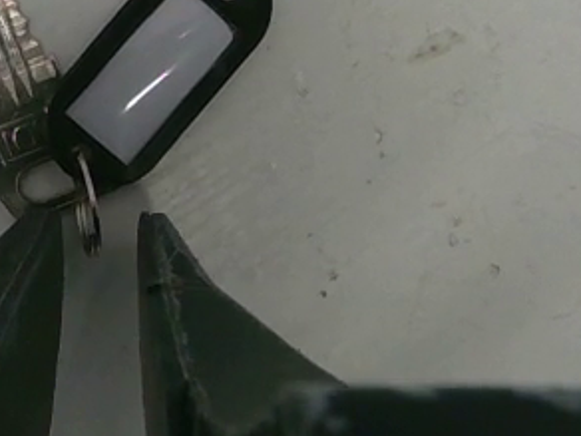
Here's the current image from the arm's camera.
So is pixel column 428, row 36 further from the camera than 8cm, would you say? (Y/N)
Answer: Y
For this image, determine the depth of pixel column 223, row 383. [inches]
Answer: 3.0in
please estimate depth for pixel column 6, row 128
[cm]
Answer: 14.1cm
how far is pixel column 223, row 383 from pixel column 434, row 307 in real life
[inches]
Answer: 4.1in
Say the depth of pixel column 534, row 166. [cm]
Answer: 17.6cm
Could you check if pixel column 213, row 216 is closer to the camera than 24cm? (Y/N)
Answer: Y
